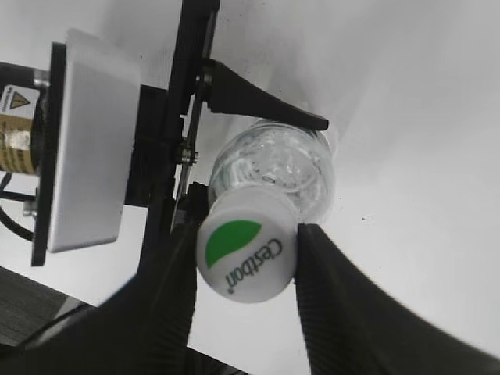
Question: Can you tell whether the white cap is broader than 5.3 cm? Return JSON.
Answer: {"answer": false}

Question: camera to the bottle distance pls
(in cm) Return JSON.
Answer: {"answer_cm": 16.1}

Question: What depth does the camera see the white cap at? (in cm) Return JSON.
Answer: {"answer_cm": 10.6}

